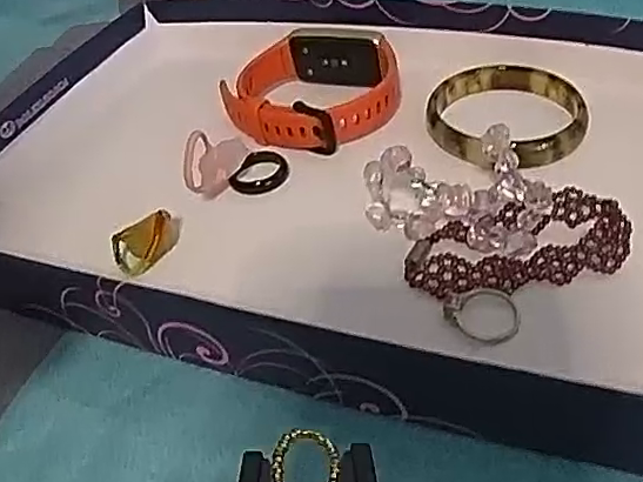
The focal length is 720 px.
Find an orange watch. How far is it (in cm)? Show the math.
Pixel: (355, 59)
Endpoints: (238, 129), (393, 52)
Apparent size = √((393 - 238)² + (129 - 52)²) = 173 px
Real size ≈ 7.1 cm
Depth = focal length × real size / apparent size = 720 × 7.1 / 173 = 29.5 cm
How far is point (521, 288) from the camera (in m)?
0.206
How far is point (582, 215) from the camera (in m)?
0.210
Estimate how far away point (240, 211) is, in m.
0.254
